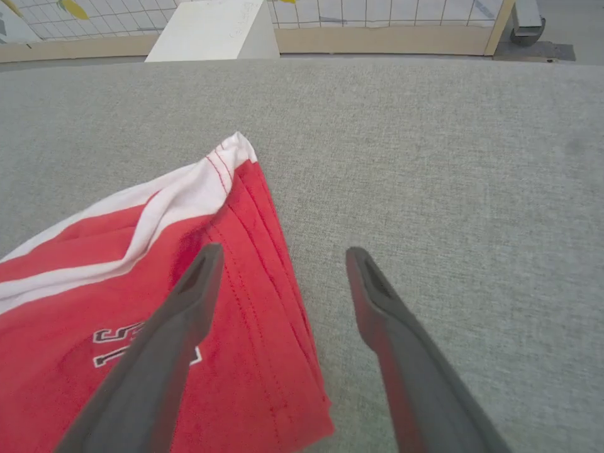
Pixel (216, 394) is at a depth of 5 in.
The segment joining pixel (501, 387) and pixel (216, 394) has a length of 4 in.
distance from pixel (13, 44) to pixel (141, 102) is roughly 47 in
